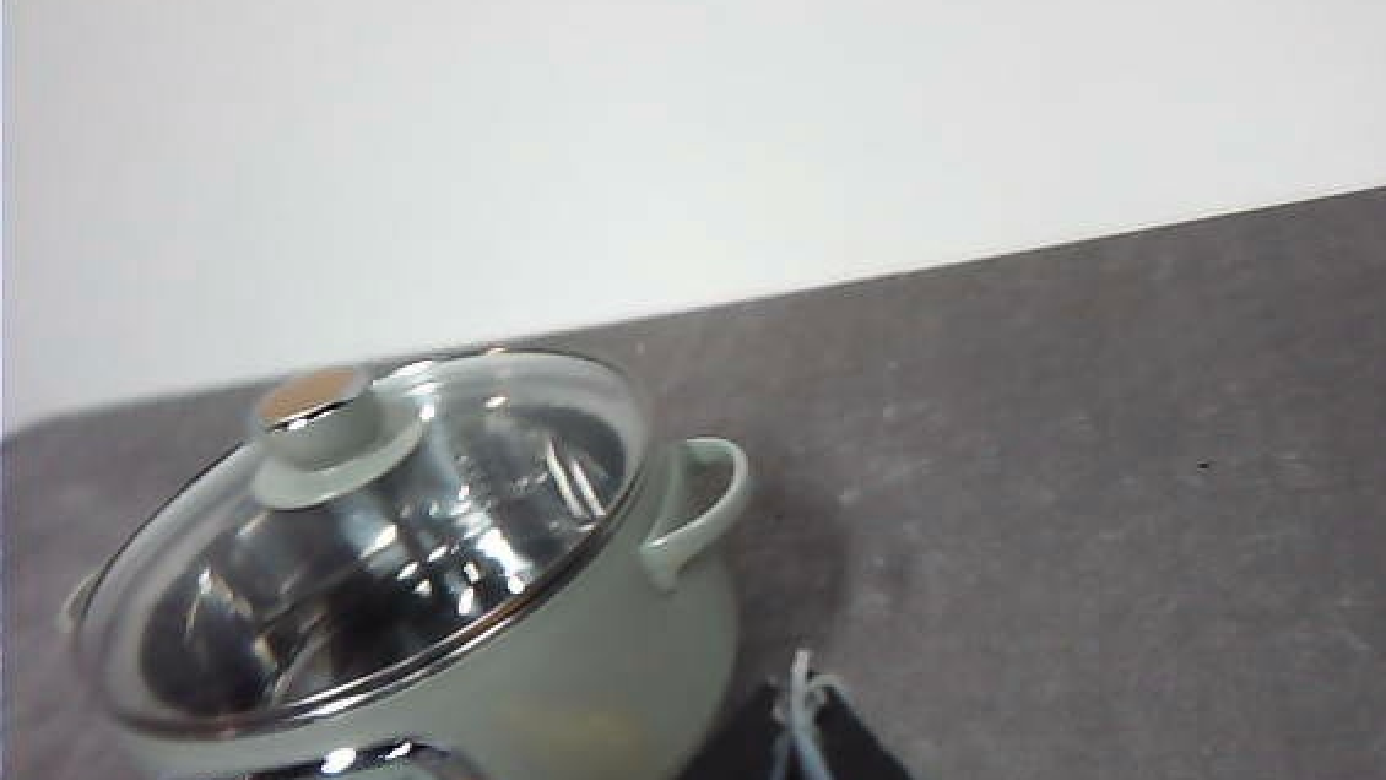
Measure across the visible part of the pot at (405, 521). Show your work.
True span ≈ 26.2 cm
Edge pixels: (74, 638), (736, 623)
Span in pixels = sqrt((736 - 74)^2 + (638 - 623)^2) = 662 px
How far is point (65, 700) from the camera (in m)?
0.639
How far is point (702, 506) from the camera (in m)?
0.445
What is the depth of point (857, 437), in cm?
65.0
